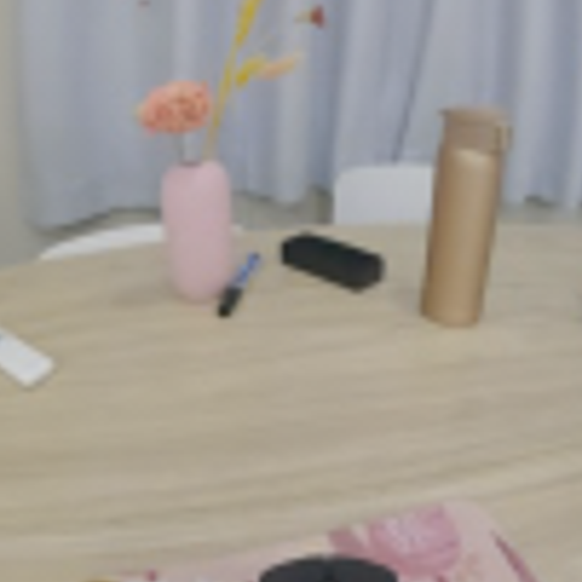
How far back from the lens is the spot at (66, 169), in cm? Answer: about 98.1 cm
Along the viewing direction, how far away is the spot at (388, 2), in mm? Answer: about 933 mm
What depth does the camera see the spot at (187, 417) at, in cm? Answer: about 36.9 cm
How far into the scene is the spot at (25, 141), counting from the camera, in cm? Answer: about 92.2 cm
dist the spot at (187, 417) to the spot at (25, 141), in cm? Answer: about 85.1 cm
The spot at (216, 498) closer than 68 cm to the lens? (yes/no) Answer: yes
